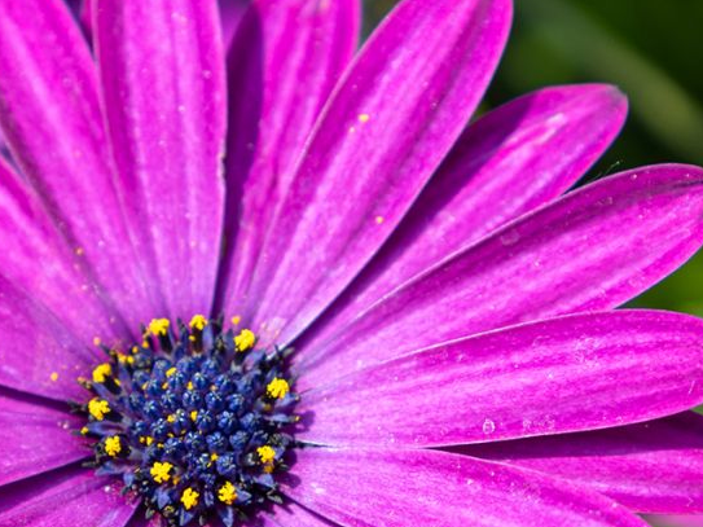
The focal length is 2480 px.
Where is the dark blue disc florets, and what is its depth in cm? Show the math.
Pixel: (192, 421)
Edge pixels: (86, 381), (288, 457)
Size in the image = √((288 − 86)² + (457 − 381)²) = 216 px
Actual size ≈ 1.3 cm
Depth = focal length × actual size ÷ size in the image = 2480 × 1.3 ÷ 216 = 14.9 cm
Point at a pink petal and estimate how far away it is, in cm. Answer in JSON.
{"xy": [162, 95], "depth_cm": 14.3}
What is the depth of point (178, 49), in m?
0.142
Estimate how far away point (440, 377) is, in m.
0.140
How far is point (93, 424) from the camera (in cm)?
14.8
